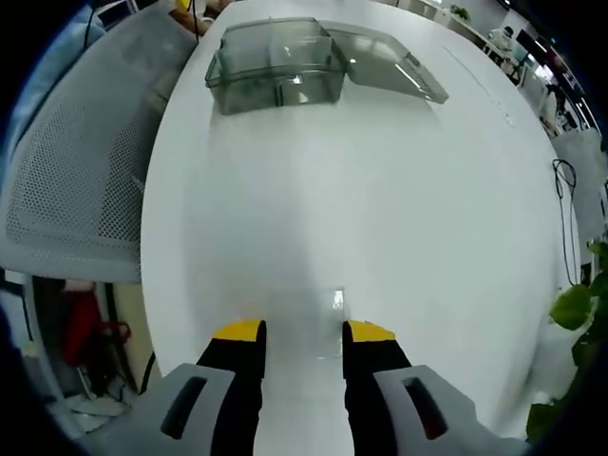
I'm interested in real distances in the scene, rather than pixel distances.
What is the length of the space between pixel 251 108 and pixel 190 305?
167 millimetres

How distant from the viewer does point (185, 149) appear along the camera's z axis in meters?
0.147

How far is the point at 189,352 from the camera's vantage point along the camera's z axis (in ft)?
0.367

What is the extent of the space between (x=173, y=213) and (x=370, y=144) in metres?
0.169

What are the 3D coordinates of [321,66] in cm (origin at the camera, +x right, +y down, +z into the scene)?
(1.3, -12.6, 11.3)

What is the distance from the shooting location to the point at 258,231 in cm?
13.2

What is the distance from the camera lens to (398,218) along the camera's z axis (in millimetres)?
136

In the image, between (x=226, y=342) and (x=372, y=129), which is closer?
(x=226, y=342)

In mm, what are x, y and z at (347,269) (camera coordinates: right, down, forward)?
(28, 24, 128)

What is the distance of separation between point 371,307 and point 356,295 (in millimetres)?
14

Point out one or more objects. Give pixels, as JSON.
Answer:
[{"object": "box", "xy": [281, 57]}, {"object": "mesh chair", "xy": [85, 171]}]

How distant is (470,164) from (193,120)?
29.1cm

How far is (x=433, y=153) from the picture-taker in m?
0.151

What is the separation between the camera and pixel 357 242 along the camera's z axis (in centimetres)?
13.2

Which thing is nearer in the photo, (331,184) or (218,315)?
(218,315)

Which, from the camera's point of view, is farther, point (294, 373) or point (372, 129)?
point (372, 129)

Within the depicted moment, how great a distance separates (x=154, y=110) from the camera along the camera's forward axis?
18.7cm

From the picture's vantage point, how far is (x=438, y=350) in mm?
115
